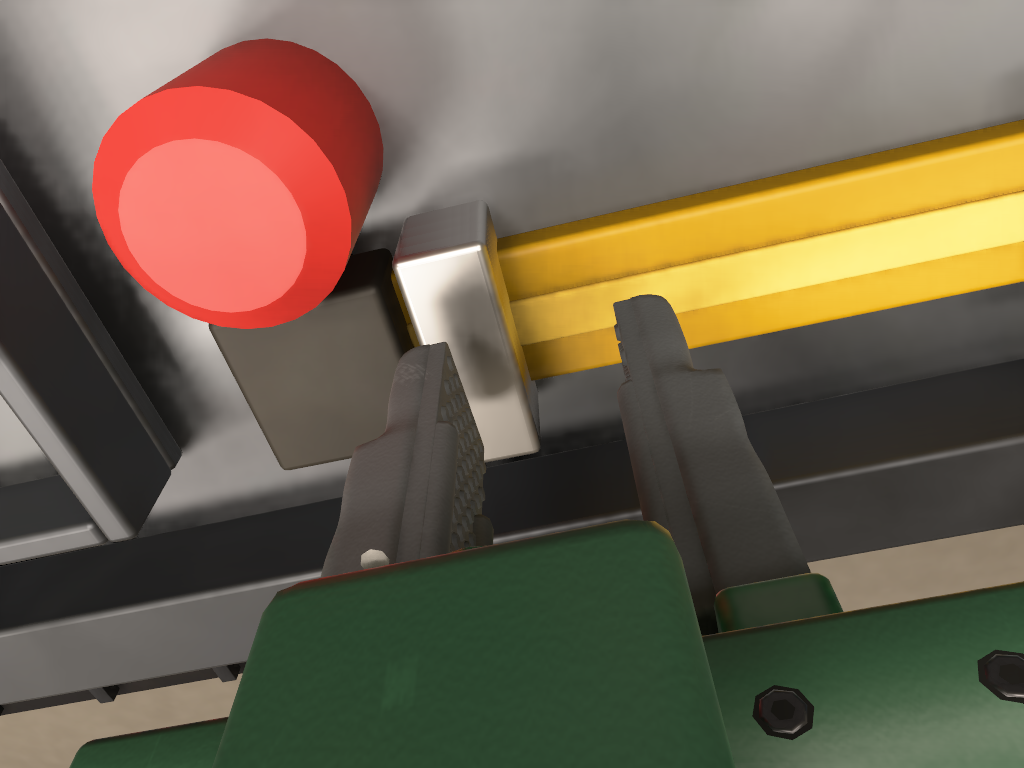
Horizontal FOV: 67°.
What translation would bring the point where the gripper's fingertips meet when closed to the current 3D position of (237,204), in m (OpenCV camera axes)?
(-0.052, -0.028, -0.030)

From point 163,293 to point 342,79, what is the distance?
57 mm

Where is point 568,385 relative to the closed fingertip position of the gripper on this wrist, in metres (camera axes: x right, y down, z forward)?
(0.008, 0.002, 0.047)

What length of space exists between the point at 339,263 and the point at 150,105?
1.51 inches

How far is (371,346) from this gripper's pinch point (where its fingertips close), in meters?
0.04

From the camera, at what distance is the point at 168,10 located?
155 mm

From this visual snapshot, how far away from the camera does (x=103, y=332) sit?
7.58 inches

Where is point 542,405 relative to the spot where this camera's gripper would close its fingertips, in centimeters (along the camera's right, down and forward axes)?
(0.2, 0.7, 5.1)

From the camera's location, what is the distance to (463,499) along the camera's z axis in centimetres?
13.5

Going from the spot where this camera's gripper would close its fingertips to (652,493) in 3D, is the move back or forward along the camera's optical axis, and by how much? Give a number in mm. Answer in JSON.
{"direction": "back", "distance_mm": 55}

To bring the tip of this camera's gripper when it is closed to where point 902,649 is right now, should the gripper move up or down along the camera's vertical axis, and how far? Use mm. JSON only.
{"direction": "down", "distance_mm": 23}

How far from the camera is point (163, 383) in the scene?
20.4 cm

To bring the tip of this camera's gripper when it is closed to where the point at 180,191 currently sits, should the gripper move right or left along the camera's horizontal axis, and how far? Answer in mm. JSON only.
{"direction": "left", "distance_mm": 61}

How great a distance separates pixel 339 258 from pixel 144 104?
0.126 feet

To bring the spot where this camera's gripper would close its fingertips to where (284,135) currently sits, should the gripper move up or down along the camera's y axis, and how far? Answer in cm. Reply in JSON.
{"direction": "up", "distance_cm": 3.9}

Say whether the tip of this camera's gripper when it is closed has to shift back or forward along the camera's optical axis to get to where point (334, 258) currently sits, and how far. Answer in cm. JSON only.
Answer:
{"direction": "back", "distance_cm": 2.1}

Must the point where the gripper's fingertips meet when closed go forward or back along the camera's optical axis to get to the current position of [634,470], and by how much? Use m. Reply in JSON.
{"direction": "back", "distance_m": 0.048}

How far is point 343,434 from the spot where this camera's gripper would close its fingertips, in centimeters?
5.6

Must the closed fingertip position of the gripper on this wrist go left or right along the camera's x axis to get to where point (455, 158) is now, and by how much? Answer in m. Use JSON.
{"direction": "left", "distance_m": 0.019}

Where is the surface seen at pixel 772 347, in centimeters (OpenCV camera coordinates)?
(6.7, -0.9, 19.9)
